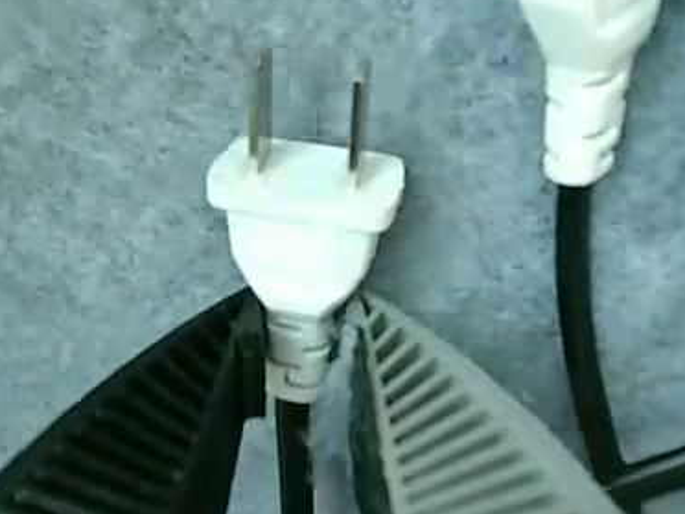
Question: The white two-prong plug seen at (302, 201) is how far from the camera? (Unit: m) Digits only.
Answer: 0.102

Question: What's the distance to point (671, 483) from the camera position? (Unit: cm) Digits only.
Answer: 12.3

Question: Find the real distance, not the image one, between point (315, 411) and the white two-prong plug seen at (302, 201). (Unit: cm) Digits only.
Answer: 4.3

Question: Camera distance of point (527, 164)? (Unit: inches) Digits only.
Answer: 4.2

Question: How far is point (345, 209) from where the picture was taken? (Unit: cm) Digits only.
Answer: 10.1

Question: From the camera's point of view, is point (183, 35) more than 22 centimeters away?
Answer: no

